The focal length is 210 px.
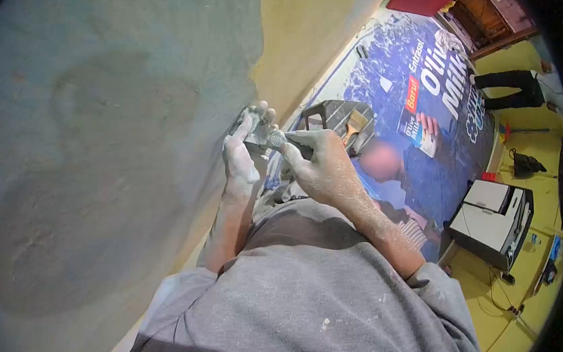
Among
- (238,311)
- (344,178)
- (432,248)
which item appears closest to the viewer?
(238,311)

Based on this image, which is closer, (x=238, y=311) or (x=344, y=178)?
(x=238, y=311)

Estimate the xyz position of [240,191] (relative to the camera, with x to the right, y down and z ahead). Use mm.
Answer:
(-64, 24, 319)

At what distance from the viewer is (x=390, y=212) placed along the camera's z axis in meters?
1.430

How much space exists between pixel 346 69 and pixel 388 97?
0.395 meters

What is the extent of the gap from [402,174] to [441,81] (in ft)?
3.603

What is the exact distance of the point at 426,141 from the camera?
140.7cm

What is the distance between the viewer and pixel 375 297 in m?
0.172

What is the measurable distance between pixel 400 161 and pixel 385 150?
0.521 feet

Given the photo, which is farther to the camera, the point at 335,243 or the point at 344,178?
the point at 335,243

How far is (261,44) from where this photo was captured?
0.758 feet

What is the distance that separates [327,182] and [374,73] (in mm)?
1557

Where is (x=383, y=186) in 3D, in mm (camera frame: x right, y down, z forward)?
(771, 71, 1415)

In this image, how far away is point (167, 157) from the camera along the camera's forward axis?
21.3cm

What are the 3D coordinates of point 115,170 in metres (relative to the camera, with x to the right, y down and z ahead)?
(-0.135, -0.006, 0.129)

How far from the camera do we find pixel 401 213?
145.8cm

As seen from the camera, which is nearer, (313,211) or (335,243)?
(335,243)

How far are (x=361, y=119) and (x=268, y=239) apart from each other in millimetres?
802

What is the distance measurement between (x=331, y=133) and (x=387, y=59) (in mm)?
1667

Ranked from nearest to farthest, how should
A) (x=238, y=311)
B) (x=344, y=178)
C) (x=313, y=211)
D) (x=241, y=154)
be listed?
(x=238, y=311), (x=344, y=178), (x=241, y=154), (x=313, y=211)

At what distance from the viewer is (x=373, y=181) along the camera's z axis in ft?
4.633

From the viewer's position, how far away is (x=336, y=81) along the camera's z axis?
133.8 centimetres

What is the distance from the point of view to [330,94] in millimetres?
1350
